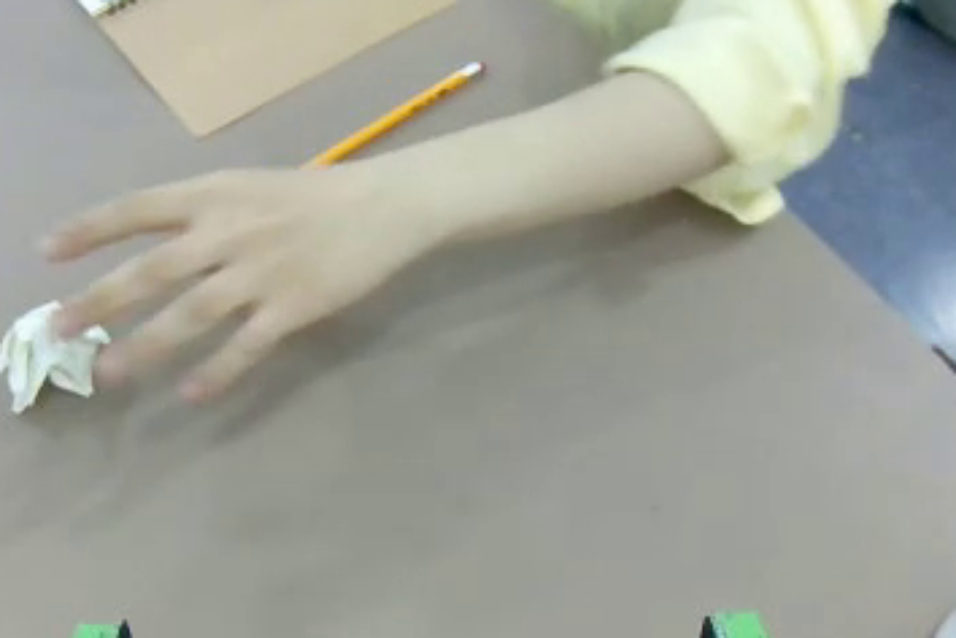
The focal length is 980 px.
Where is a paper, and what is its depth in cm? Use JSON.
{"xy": [31, 358], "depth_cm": 47.5}
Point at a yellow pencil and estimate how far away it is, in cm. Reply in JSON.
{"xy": [468, 74], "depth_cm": 59.6}
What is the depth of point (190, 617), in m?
0.444
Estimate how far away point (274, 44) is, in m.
0.605
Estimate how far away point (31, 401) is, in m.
0.479
